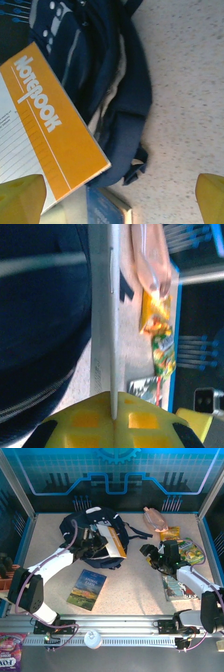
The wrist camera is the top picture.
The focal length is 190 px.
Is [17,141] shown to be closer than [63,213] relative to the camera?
Yes

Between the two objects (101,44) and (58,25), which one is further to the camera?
(58,25)

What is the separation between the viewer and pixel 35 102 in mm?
222

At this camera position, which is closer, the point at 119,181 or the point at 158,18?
the point at 158,18

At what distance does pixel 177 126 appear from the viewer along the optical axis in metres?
0.216

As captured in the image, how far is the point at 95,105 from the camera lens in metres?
0.238

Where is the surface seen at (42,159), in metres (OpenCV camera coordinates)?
(-0.072, 0.049, 0.197)

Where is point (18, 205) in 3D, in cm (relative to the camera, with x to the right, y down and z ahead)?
(-3.5, 3.5, 7.1)

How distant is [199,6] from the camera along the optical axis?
0.597 ft

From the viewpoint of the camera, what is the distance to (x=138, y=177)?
0.920 feet

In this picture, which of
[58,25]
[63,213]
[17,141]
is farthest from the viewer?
[63,213]

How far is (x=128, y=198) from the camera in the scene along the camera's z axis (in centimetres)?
31.0

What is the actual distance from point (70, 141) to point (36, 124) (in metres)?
0.048

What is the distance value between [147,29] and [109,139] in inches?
5.84

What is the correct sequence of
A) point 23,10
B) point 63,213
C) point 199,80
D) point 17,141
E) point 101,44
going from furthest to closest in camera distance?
point 63,213 > point 23,10 > point 101,44 > point 17,141 > point 199,80

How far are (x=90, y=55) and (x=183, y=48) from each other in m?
0.118

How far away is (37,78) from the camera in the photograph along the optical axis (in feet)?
0.767

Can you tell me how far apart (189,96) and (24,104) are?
18.8 centimetres

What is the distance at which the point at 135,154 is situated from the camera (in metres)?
0.263

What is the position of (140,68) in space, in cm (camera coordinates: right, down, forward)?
(3.6, -5.4, 23.7)

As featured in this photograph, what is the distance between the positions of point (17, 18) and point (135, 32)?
456mm

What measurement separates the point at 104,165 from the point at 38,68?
148 mm

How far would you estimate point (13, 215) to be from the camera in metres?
0.068
